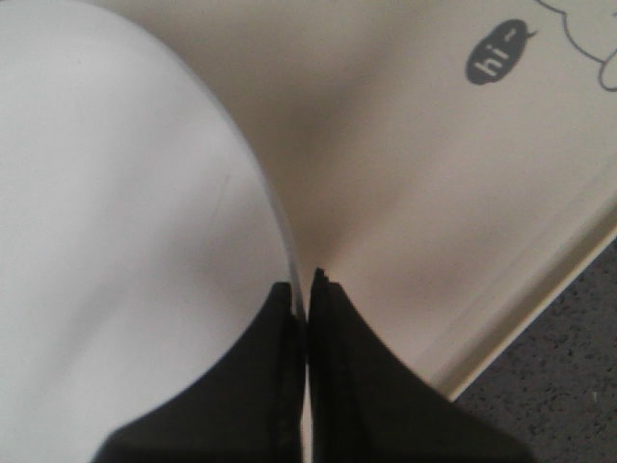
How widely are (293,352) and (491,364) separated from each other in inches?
5.38

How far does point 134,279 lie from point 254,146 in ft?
0.247

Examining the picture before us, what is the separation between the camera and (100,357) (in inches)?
7.65

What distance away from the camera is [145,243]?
192 mm

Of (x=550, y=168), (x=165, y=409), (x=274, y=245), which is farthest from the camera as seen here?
(x=550, y=168)

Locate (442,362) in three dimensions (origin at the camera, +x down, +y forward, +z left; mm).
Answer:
(66, 206, -57)

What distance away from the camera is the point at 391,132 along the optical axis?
20.4 cm

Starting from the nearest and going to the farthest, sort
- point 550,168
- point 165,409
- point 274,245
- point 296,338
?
point 165,409 → point 296,338 → point 274,245 → point 550,168

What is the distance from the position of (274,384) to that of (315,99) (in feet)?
0.504

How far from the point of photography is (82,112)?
186 millimetres

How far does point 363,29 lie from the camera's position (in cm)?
20.4

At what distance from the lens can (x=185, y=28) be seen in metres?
0.214

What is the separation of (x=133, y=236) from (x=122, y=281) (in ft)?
0.062

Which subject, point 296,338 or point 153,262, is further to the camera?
point 153,262

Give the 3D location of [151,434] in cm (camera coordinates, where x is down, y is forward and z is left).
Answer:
(2.7, 5.8, 1.9)

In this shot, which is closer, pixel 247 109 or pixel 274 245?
pixel 274 245

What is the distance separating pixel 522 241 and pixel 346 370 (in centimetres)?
14.8

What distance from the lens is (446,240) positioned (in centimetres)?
20.4

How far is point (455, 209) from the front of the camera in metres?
0.203

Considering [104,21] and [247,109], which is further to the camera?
[247,109]

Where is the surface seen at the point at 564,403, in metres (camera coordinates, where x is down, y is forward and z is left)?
(0.081, 0.199, -0.106)

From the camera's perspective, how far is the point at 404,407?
6.8 cm

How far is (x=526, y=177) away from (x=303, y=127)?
0.317 ft
